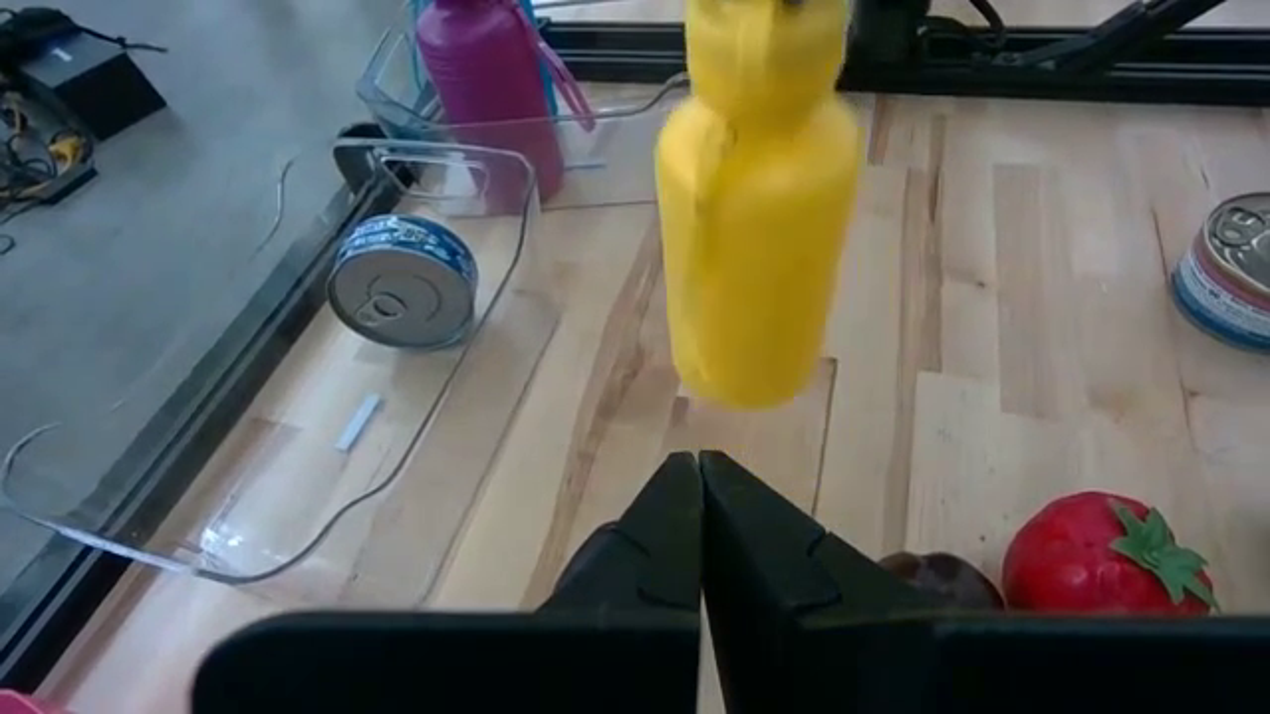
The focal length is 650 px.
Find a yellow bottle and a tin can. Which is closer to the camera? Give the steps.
Yellow bottle: at (755, 199), depth ≈ 19.5 cm
Tin can: at (401, 280), depth ≈ 37.7 cm
Depths: 19.5 < 37.7
Answer: yellow bottle
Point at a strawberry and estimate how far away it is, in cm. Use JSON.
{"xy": [1106, 556], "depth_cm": 23.6}
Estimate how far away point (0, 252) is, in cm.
206.8
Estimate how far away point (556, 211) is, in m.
0.491
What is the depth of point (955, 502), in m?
0.317
